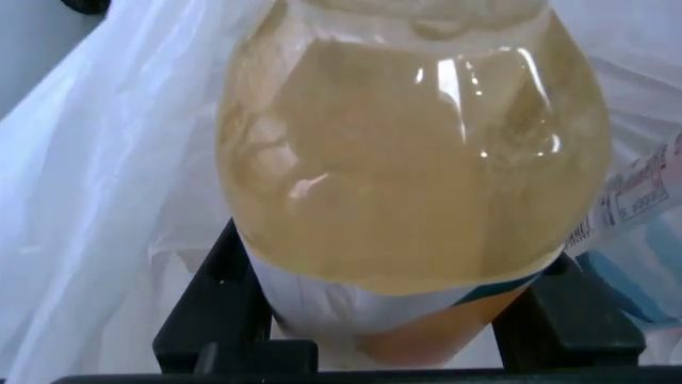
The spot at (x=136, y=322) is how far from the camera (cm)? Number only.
18.7

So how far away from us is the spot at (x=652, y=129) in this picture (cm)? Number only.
21.7

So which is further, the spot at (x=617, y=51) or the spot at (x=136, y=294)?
spot at (x=617, y=51)

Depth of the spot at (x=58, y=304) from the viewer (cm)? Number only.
16.6

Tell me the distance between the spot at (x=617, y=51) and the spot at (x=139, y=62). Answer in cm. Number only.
32.7

